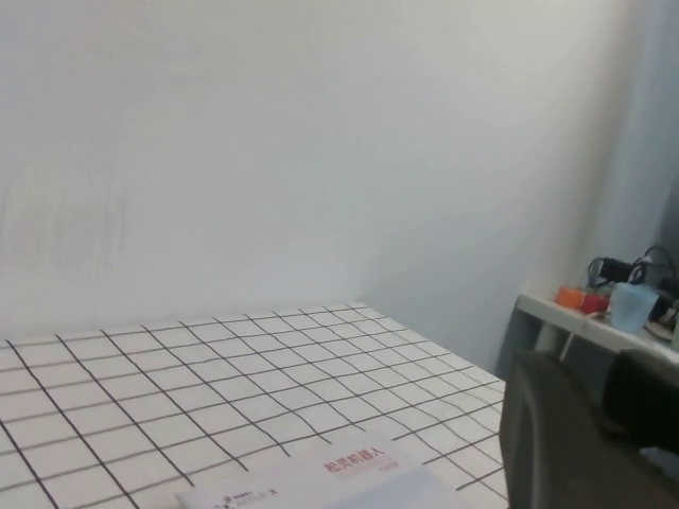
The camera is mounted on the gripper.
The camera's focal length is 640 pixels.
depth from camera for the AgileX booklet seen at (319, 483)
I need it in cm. Roughly 50.3 cm
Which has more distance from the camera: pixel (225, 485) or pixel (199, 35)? Pixel (199, 35)
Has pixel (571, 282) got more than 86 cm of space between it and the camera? Yes
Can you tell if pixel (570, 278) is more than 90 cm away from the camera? Yes
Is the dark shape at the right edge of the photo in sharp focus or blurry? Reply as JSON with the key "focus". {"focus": "blurry"}
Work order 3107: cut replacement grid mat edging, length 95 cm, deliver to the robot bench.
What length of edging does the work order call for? The work order calls for 95 cm of edging.
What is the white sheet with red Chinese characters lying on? It is lying on a white surface marked with a grid of black lines.
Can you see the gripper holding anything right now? No, nothing can be seen held in the gripper.
